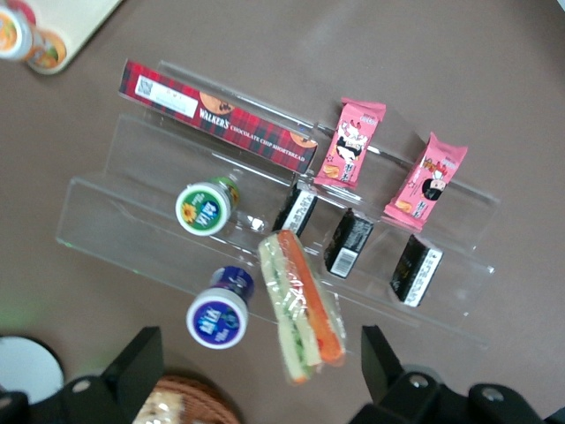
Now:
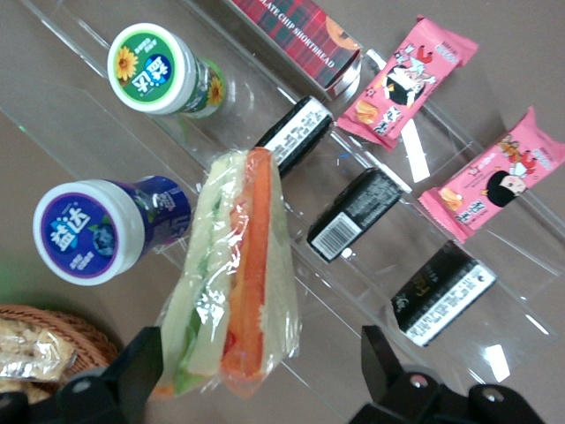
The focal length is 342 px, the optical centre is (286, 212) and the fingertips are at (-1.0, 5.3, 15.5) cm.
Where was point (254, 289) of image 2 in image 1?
[319, 313]
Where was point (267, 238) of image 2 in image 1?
[313, 282]
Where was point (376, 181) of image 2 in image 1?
[356, 224]
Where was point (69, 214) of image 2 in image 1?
[207, 313]
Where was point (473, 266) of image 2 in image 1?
[428, 251]
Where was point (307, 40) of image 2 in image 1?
[283, 149]
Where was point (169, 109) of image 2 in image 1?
[221, 227]
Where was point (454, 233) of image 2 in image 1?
[413, 225]
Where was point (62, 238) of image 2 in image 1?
[208, 328]
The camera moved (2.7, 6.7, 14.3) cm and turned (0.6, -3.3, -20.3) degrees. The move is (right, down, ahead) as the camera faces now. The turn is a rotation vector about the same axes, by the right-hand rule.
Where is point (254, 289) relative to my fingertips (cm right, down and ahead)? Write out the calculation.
Same point in image 1: (319, 313)
Lens distortion: small
Corrected for the turn = (319, 313) rotated by (-0.6, 3.3, 20.3) degrees = (301, 326)
Parallax in x = 301 − 254 = 47 px
Pixels from centre = 301 − 286 = 15 px
Depth = (focal length × move right − pixels from centre × move ahead) / parallax = (342 × 2.7 − 15 × 14.3) / 47 = (923.4 − 214.5) / 47 = 708.9 / 47 = 15.1 cm
Right of the camera = (x − centre x) × depth / focal length = (254 − 286) × 15.1 / 342 = -1.4 cm
Down from the camera = (y − centre y) × depth / focal length = (289 − 212) × 15.1 / 342 = 3.4 cm
From the fingertips = (right, down, depth) − fingertips = (-1.4, 3.4, 15.1) − (-1.0, 5.3, 15.5) = (-0.4, -1.9, -0.4) cm
Would the fingertips close on that exact spot? no
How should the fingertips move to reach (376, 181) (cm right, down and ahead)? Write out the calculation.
Same point in image 1: (356, 224)
Lens distortion: small
Corrected for the turn = (356, 224) rotated by (-0.6, 3.3, 20.3) degrees = (367, 255)
Parallax in y = 255 − 181 = 74 px
Pixels from centre = 255 − 212 = 43 px
Depth = (focal length × move down − pixels from centre × move ahead) / parallax = (342 × 6.7 − 43 × 14.3) / 74 = (2291.4 − 614.9) / 74 = 1676.5 / 74 = 22.7 cm
Right of the camera = (x − centre x) × depth / focal length = (376 − 286) × 22.7 / 342 = 6.0 cm
Down from the camera = (y − centre y) × depth / focal length = (181 − 212) × 22.7 / 342 = -2.1 cm
From the fingertips = (right, down, depth) − fingertips = (6.0, -2.1, 22.7) − (-1.0, 5.3, 15.5) = (7.0, -7.4, 7.2) cm
Would the fingertips close on that exact spot? no
